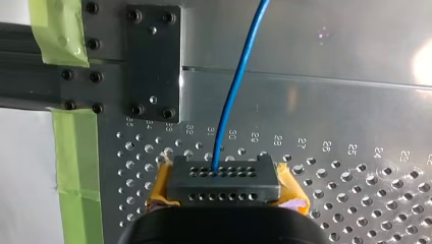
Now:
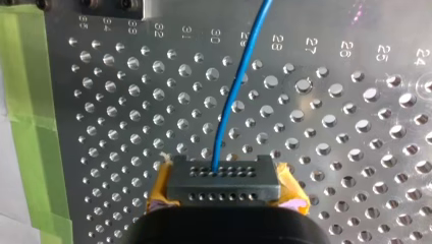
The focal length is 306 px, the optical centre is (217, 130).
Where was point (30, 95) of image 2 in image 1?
[79, 173]
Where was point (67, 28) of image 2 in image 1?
[116, 126]
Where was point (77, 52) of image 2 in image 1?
[123, 142]
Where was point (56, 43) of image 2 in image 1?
[106, 135]
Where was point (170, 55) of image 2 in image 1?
[198, 146]
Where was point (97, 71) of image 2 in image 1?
[138, 156]
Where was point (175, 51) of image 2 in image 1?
[202, 143]
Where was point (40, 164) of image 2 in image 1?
[83, 227]
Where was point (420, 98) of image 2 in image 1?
[379, 179]
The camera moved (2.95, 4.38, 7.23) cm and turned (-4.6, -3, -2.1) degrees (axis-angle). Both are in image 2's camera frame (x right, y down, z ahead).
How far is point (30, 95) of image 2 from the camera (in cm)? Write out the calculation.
Match in image 1: (79, 173)
Lens distortion: small
Corrected for the turn = (79, 173) rotated by (4.6, 3, 2.1) degrees = (98, 143)
Shift in x = 98 − 30 = 68 px
Pixels from centre = 98 − 217 = -119 px
Depth = (focal length × move right − pixels from centre × move ahead) ÷ shift = (306 × 2.95 − (-119) × 7.23) ÷ 68 = (902.7 − (-860.37)) ÷ 68 = 1763.07 ÷ 68 = 25.9 cm
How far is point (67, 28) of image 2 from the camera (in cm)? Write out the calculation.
Match in image 1: (116, 126)
Lens distortion: small
Corrected for the turn = (116, 126) rotated by (4.6, 3, 2.1) degrees = (134, 98)
Shift in y = 98 − 28 = 70 px
Pixels from centre = 98 − 130 = -32 px
Depth = (focal length × move down − pixels from centre × move ahead) ÷ shift = (306 × 4.38 − (-32) × 7.23) ÷ 70 = (1340.28 − (-231.36)) ÷ 70 = 1571.64 ÷ 70 = 22.5 cm
